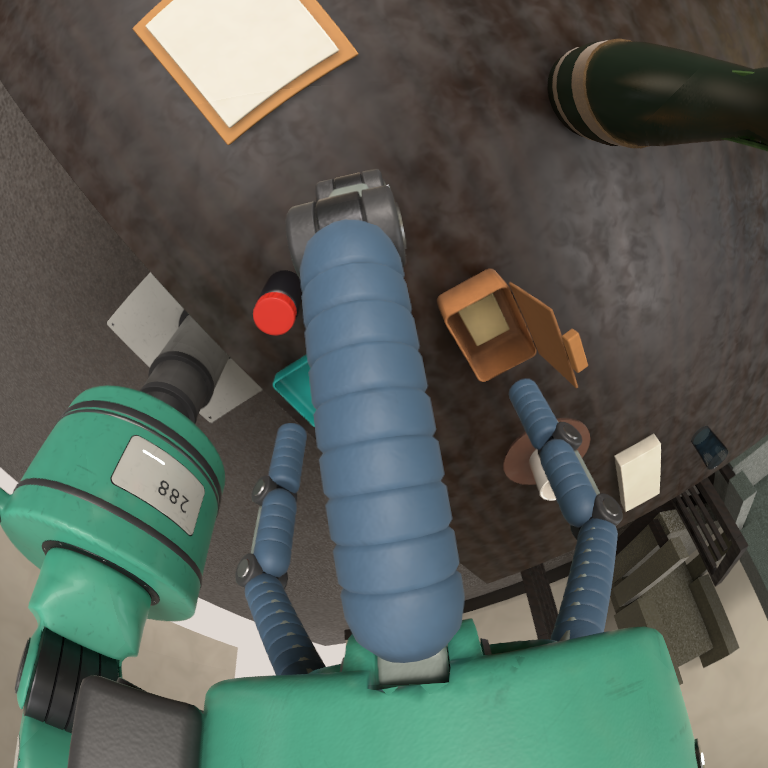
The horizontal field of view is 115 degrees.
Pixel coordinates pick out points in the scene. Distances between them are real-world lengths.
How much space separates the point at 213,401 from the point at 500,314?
0.95 m

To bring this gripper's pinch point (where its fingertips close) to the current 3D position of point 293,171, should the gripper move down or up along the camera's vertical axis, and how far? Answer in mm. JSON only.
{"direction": "up", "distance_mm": 232}

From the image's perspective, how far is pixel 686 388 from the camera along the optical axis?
63.5 centimetres

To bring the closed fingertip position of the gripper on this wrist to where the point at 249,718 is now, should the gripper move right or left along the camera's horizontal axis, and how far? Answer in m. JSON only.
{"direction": "left", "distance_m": 0.022}

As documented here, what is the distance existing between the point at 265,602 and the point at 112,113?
0.54m

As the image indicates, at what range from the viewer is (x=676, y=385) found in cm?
62.7

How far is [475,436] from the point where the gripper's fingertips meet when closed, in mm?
527

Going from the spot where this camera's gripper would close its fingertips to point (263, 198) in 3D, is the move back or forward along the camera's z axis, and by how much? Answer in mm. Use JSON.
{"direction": "forward", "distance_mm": 228}

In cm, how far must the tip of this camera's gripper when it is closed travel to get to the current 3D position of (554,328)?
26.1

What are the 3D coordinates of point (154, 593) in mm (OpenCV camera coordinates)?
(-320, 293, 412)

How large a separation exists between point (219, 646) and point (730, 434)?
5677 mm

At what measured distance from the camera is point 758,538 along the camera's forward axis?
123.8 centimetres

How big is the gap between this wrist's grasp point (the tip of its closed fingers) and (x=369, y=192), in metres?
0.12

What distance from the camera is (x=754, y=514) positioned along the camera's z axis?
4.562ft

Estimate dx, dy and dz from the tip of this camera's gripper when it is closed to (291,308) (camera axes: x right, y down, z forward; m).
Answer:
(-0.107, -0.070, 0.235)

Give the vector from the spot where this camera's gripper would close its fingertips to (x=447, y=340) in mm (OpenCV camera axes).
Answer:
(86, -49, 366)

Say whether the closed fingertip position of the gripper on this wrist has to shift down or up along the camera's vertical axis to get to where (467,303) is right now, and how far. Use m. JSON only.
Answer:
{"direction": "up", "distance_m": 0.082}

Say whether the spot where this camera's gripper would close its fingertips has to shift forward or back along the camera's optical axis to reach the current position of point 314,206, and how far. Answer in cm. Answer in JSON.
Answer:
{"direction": "back", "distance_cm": 11.8}

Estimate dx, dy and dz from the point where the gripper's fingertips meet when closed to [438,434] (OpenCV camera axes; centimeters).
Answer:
(9.0, 10.1, 48.1)

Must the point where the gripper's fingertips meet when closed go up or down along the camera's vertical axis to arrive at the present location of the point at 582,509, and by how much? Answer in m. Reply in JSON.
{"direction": "down", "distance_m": 0.061}
